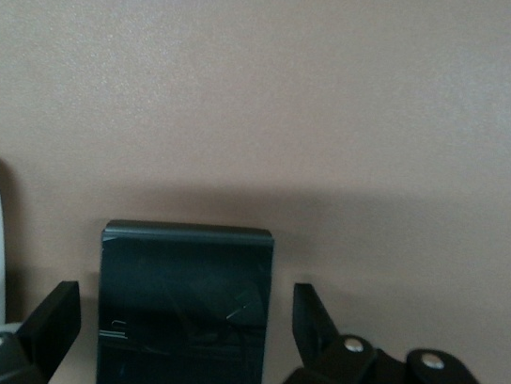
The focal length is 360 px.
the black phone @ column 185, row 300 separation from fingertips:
15 millimeters
